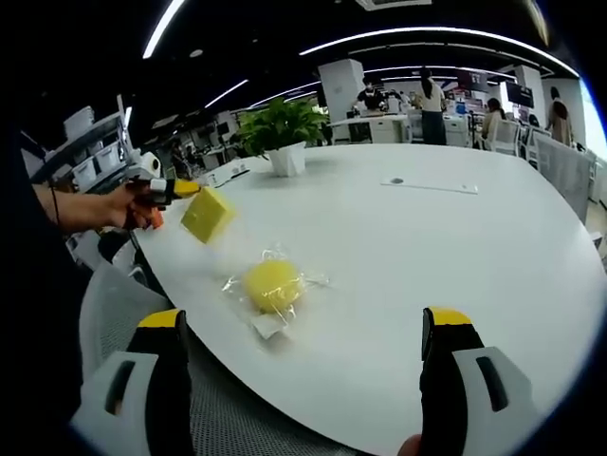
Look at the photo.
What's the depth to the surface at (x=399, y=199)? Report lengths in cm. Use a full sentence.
The z-distance from the camera to the surface at (x=399, y=199) is 45 centimeters.
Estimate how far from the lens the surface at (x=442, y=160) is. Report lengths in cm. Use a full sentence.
The camera is separated from the surface at (x=442, y=160) by 63 centimeters.
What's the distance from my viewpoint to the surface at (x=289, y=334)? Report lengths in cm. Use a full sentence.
Along the camera's viewing axis, the surface at (x=289, y=334) is 23 centimeters out.
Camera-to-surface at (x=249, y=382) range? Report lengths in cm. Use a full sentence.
The estimated depth of the surface at (x=249, y=382) from the camera is 17 centimeters.
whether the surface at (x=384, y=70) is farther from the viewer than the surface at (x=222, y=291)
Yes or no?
Yes.
